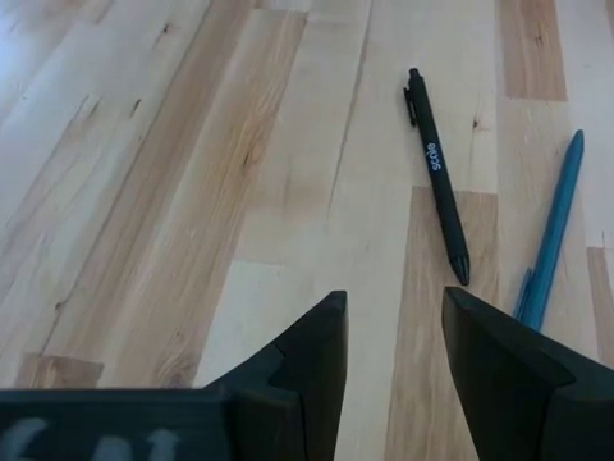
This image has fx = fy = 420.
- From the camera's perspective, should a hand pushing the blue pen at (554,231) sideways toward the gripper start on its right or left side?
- Right
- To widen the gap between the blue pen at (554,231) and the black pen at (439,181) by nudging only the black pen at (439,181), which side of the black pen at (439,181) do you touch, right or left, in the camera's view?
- Right
